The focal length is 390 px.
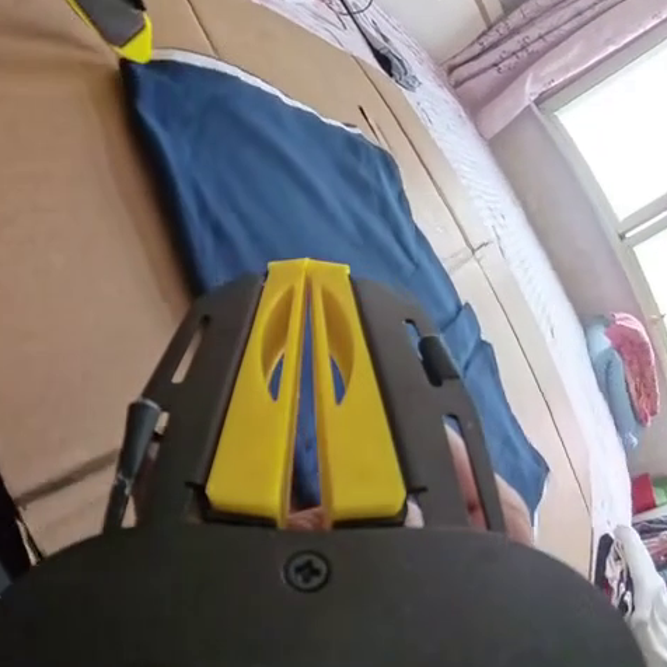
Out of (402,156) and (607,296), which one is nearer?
(402,156)

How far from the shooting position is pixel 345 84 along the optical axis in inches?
39.20

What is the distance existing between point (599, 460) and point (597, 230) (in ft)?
8.629

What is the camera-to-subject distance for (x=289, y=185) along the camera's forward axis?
51.5cm

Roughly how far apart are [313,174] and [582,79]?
15.161 ft

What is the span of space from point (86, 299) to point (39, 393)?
0.089 meters

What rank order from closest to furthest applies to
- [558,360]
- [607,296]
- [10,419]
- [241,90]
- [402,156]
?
1. [10,419]
2. [241,90]
3. [402,156]
4. [558,360]
5. [607,296]

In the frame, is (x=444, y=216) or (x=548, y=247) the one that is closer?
(x=444, y=216)

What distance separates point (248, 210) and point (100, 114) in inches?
8.26

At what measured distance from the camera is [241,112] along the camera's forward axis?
48.9 centimetres

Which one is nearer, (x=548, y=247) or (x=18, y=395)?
(x=18, y=395)

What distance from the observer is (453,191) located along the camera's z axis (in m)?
1.350

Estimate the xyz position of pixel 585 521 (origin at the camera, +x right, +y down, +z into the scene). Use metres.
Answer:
(0.899, 0.703, 1.193)

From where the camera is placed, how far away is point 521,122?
11.349 ft

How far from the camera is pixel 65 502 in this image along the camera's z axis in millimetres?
236

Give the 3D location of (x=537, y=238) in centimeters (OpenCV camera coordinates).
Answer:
(194.7, -84.1, 340.4)

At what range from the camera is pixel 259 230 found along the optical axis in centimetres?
44.0

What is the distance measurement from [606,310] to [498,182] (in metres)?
1.899

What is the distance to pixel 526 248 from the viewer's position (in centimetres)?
256.2

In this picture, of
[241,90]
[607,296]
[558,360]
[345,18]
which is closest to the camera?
[241,90]

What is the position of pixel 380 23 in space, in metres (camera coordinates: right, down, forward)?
(0.328, -1.932, 1.991)

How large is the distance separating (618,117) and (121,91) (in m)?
5.032

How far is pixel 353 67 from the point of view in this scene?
1.152 metres
